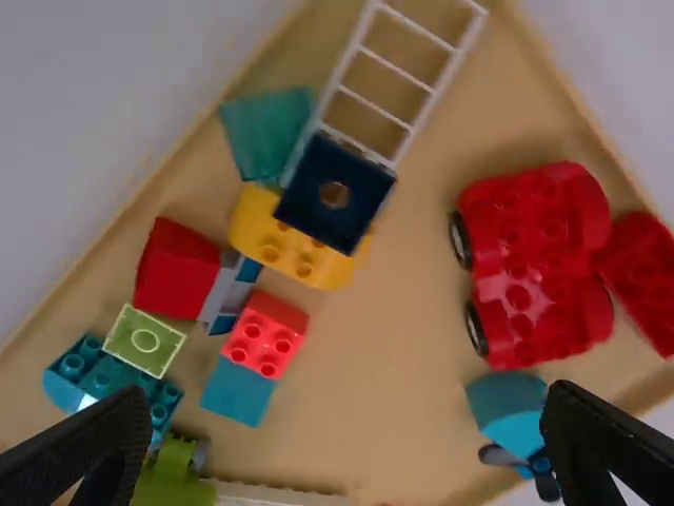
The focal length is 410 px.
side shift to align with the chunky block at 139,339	left by 10.3 cm
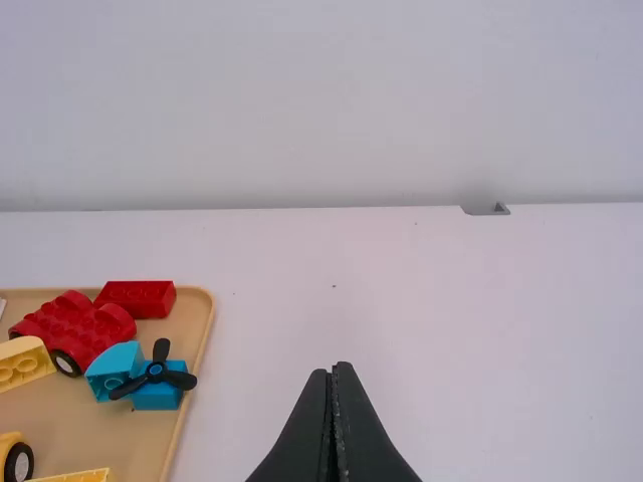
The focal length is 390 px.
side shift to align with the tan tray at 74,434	left by 18.1 cm
